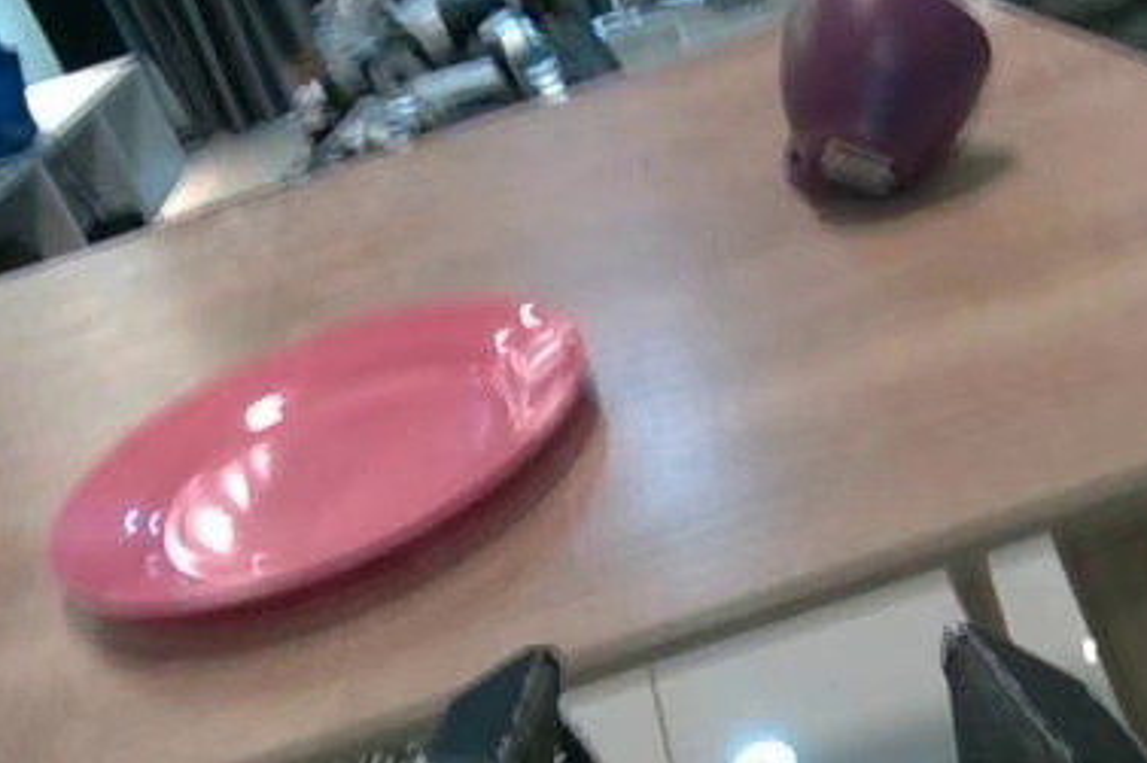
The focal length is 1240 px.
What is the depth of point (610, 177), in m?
0.672
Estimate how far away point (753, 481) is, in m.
0.376
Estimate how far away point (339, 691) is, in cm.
34.8
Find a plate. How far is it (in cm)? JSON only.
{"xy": [320, 448], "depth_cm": 47.7}
